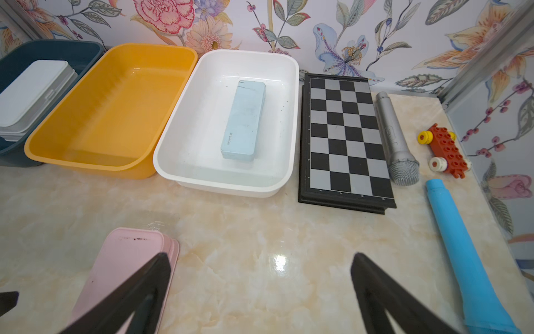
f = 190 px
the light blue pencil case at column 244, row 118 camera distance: 0.392 meters
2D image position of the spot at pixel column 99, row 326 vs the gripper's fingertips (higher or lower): lower
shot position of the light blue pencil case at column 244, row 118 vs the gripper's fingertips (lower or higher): higher
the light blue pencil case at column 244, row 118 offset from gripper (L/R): 0.040 meters to the left
